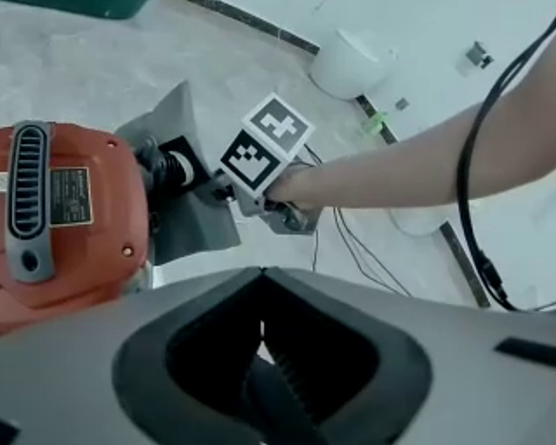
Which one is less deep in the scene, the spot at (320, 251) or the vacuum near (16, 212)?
the vacuum near (16, 212)
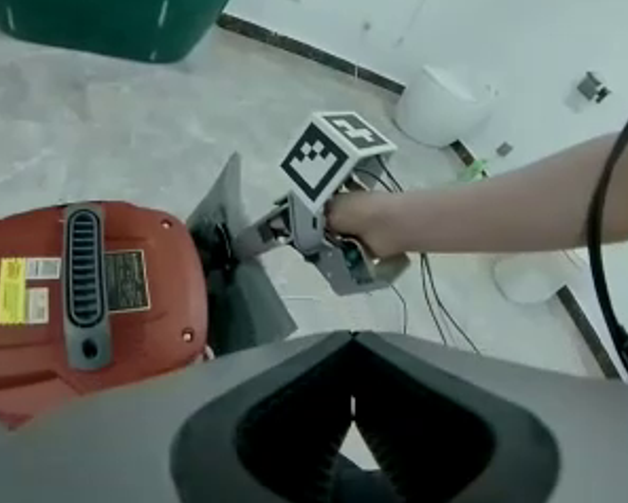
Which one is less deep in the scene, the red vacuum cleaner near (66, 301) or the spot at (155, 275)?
the red vacuum cleaner near (66, 301)
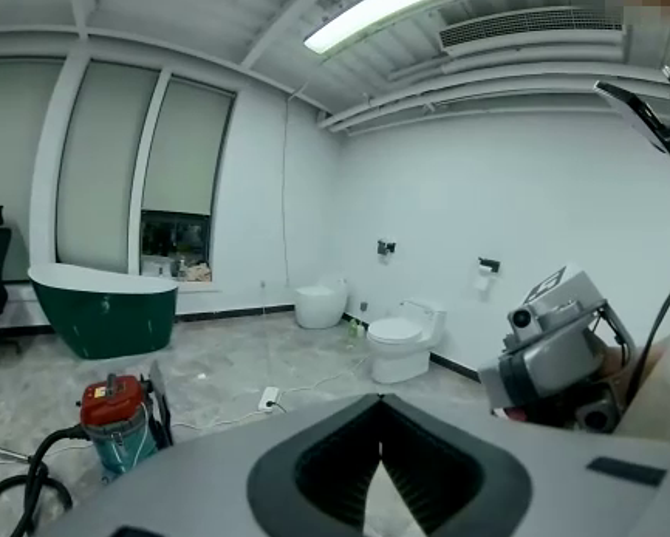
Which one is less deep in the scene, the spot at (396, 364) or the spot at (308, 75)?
the spot at (396, 364)
